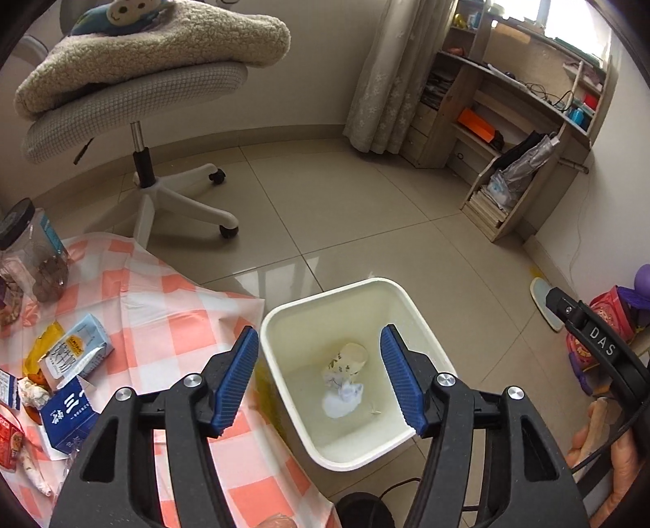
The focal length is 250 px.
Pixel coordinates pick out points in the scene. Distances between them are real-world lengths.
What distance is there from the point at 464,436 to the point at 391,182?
1198 mm

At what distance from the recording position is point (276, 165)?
3.402 feet

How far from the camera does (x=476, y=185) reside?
1005mm

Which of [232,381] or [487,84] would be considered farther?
[487,84]

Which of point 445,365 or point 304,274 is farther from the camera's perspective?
point 304,274

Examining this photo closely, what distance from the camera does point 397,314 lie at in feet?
1.267

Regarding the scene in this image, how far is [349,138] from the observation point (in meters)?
1.198

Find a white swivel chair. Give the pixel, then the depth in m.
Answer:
(133, 108), 0.245 m

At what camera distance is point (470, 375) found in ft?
1.890

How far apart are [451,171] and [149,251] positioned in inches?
66.02

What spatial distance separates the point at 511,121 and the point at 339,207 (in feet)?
3.536

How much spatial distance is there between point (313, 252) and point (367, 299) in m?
0.389

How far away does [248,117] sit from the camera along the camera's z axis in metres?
1.034

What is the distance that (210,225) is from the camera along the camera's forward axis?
2.443 ft

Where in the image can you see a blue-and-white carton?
(66,414)

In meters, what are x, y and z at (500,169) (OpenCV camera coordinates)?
(0.800, -0.433, 0.884)

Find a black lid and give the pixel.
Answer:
[16, 222]

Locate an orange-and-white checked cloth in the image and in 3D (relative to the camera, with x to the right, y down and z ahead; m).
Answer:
(160, 308), at (-0.220, 0.059, 0.282)

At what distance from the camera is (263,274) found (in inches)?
26.34

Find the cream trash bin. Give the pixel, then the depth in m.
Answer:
[365, 434], 0.436 m

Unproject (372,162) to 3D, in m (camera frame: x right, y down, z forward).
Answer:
(0.246, -0.530, 1.223)

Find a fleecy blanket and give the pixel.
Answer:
[160, 47]

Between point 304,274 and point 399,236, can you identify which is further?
point 399,236
